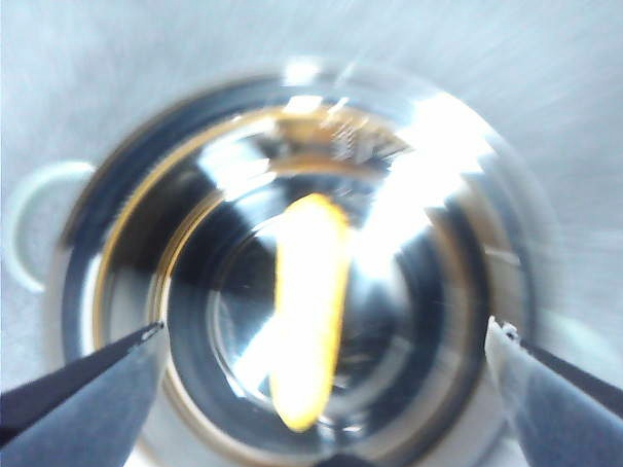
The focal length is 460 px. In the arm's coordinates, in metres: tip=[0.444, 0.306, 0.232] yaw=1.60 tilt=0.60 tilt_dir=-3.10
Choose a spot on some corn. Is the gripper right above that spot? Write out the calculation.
Corn: pixel (308, 309)
Going straight down, the gripper lands at: (336, 344)
Error right in the image ~ -0.015 m
Error up in the image ~ 0.018 m
Image right, in the arm's axes = (cos(yaw), sin(yaw)) = (cos(1.60), sin(1.60)) = (-0.029, 1.000)
Image up, in the arm's axes = (-sin(yaw), cos(yaw)) = (-1.000, -0.029)
Move = error right * image right + error up * image up = -0.015 * (-0.029, 1.000) + 0.018 * (-1.000, -0.029) = (-0.018, -0.016) m
Goal = tip + move = (0.444, 0.306) + (-0.018, -0.016) = (0.426, 0.290) m
Length of the move = sqrt((-0.018)**2 + (-0.016)**2) = 0.024 m
Lined up (within 0.02 m)? 0.024 >= 0.02, so no
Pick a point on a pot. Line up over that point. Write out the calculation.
Pot: pixel (396, 273)
Going straight down, the gripper lands at: (336, 344)
Error right in the image ~ 0.040 m
Error up in the image ~ 0.048 m
Image right, in the arm's axes = (cos(yaw), sin(yaw)) = (cos(1.60), sin(1.60)) = (-0.029, 1.000)
Image up, in the arm's axes = (-sin(yaw), cos(yaw)) = (-1.000, -0.029)
Move = error right * image right + error up * image up = 0.040 * (-0.029, 1.000) + 0.048 * (-1.000, -0.029) = (-0.049, 0.039) m
Goal = tip + move = (0.444, 0.306) + (-0.049, 0.039) = (0.395, 0.345) m
Length of the move = sqrt((-0.049)**2 + 0.039**2) = 0.063 m
Already lined up (within 0.02 m)? 0.063 >= 0.02, so no
